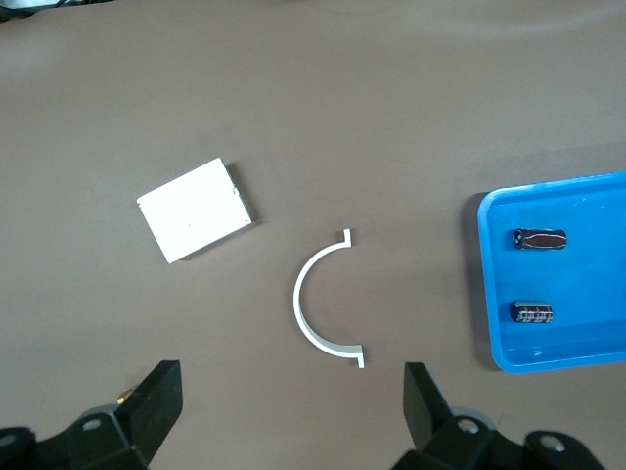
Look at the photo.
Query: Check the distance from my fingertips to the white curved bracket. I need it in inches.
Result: 15.7in
